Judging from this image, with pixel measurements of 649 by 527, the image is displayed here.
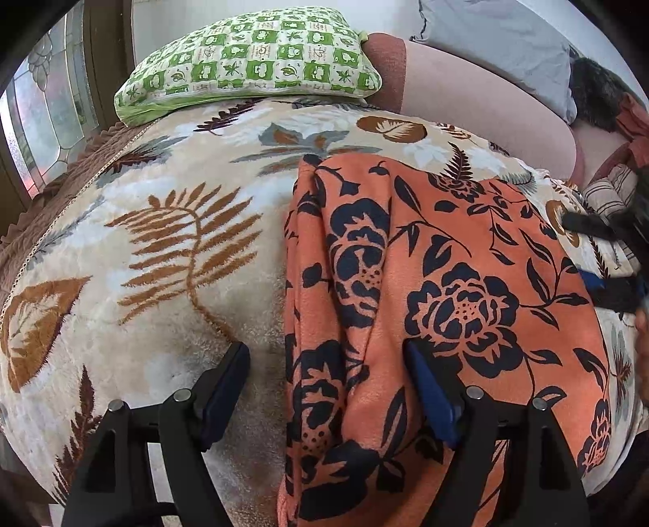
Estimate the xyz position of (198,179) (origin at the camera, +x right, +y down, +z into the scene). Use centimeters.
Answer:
(-12.3, -9.8, 20.9)

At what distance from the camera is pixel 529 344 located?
9.5 centimetres

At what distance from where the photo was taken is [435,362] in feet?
0.276

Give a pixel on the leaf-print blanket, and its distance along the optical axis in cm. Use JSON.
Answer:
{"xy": [162, 264], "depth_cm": 14.4}

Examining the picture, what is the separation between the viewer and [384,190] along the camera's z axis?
0.126m

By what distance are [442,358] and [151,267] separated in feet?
0.594

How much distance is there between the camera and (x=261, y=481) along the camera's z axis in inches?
3.15

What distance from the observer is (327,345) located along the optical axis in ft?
0.287

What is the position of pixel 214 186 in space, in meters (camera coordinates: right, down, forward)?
(-0.100, -0.084, 0.202)

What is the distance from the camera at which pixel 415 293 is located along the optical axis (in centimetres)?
10.9

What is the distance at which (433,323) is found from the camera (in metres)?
0.105

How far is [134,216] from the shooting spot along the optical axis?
17.3cm

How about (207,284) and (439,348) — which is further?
(207,284)

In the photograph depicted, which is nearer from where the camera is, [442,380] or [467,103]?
[442,380]

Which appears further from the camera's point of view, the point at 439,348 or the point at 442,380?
the point at 439,348

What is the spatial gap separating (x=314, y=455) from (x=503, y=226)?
18.5 centimetres

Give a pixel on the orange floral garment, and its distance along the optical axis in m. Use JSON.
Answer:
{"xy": [446, 304], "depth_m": 0.109}

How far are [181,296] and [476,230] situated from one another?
0.188 m

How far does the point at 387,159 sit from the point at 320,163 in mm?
48
